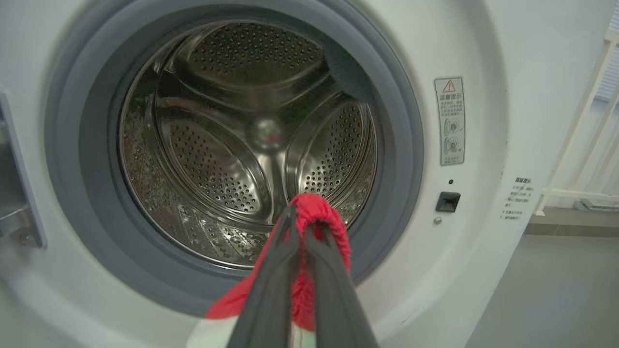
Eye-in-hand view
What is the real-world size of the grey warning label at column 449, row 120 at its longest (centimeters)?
7.9 centimeters

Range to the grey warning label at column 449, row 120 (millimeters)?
204 millimeters

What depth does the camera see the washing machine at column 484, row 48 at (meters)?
0.178 meters

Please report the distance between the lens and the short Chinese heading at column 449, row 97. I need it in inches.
7.8 inches

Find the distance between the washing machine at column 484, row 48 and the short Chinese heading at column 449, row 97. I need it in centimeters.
4.3 centimeters

